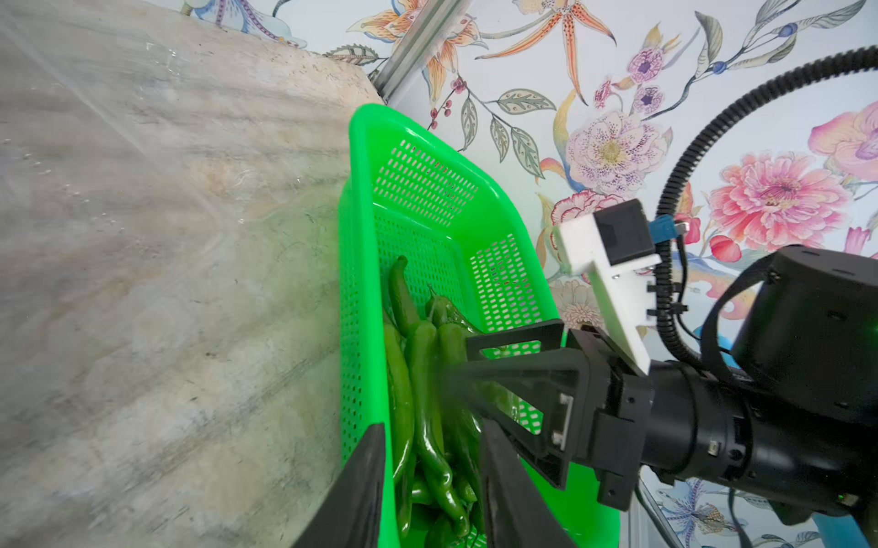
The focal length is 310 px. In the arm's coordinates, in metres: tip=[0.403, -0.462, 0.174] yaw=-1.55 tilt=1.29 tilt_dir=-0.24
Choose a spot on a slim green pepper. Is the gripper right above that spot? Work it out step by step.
Slim green pepper: at (398, 370)
Where the gripper would land: (256, 495)
Gap right in the picture ≈ 0.048 m
Gap up in the picture ≈ 0.066 m
Picture right, in the arm's axes = (cos(yaw), sin(yaw)) = (cos(-1.55), sin(-1.55)) = (0.021, -1.000)
Picture up, in the arm's axes = (-sin(yaw), cos(yaw)) = (1.000, 0.021)
Move = gap right * picture right + gap up * picture up = 0.048 * (0.021, -1.000) + 0.066 * (1.000, 0.021) = (0.067, -0.047) m
Target = tip + move = (0.403, -0.462) + (0.067, -0.047) = (0.470, -0.509) m
Length of the move = sqrt(0.067^2 + (-0.047)^2) = 0.082 m
Lined up (within 0.02 m)? 0.082 >= 0.02, so no
